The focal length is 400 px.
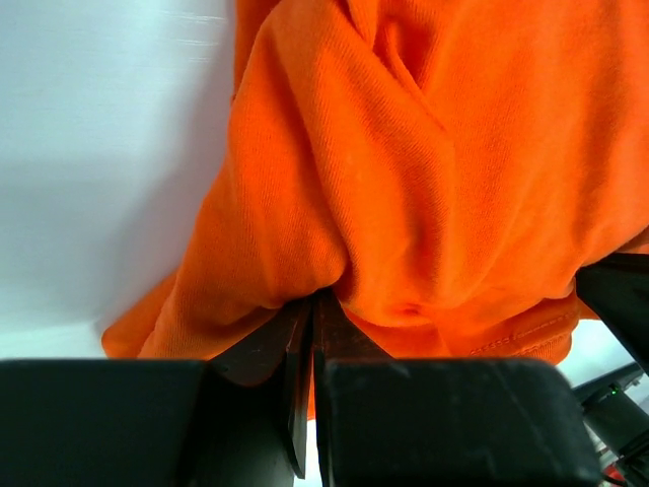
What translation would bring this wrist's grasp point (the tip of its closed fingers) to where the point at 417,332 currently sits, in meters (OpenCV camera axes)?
(0.045, 0.020, 0.021)

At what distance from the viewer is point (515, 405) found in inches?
1.23

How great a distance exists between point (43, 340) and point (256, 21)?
0.11 m

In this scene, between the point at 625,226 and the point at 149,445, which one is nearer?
the point at 149,445

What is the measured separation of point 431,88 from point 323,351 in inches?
3.11

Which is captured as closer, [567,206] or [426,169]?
[426,169]

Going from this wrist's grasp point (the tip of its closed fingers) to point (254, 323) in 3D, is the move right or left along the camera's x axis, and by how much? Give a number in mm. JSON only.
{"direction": "left", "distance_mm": 19}

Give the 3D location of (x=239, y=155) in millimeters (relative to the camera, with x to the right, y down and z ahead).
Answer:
(-23, -25, 105)

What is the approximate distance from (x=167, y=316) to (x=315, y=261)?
51 millimetres

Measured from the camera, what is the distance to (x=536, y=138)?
13.0cm

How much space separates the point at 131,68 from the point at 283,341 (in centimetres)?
6.8

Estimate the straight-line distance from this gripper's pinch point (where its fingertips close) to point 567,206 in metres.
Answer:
0.11

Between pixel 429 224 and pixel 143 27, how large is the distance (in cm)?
9.2

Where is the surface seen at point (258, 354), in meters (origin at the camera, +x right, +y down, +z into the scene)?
(-0.014, 0.022, 0.081)

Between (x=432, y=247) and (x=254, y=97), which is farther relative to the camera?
(x=432, y=247)

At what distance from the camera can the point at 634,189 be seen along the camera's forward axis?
15.4 cm

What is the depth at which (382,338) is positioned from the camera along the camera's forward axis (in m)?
0.16

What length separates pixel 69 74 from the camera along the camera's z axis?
8.0cm

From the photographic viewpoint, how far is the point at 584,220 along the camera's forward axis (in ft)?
0.52

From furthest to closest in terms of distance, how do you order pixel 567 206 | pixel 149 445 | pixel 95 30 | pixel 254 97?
pixel 567 206
pixel 254 97
pixel 95 30
pixel 149 445

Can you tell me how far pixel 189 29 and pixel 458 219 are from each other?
94mm

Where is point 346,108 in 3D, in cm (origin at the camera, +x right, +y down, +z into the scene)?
(0.5, -3.7, 10.3)

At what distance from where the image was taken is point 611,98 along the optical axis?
13.6 cm

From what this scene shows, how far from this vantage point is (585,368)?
0.45 meters

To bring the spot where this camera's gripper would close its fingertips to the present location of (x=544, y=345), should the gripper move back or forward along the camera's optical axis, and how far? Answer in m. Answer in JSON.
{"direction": "forward", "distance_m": 0.046}

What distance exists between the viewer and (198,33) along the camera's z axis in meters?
0.09

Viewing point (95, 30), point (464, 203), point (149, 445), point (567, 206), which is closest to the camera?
point (149, 445)
